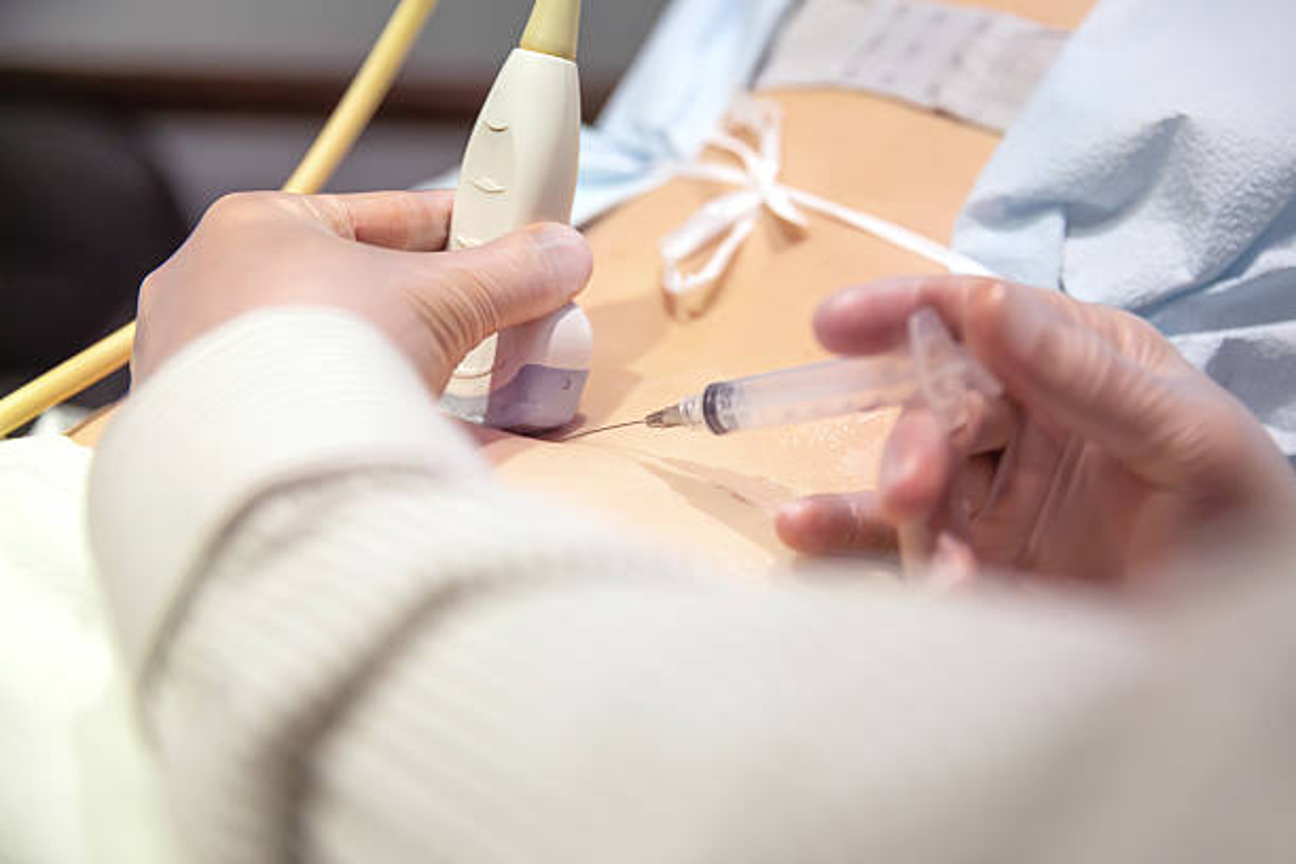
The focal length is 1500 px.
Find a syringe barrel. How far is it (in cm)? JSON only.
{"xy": [807, 392], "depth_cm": 38.7}
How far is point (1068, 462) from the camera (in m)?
0.385
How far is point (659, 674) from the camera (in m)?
0.254
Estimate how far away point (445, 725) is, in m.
0.259
